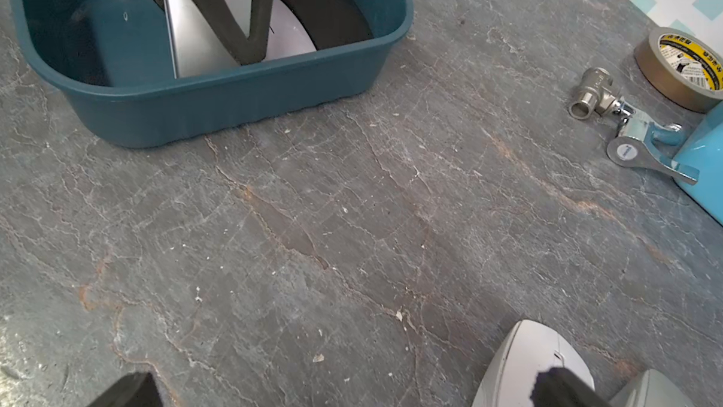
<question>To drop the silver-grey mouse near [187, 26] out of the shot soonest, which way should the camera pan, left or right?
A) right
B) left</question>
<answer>A) right</answer>
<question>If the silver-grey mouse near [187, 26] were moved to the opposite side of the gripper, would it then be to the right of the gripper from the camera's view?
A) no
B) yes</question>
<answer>B) yes</answer>
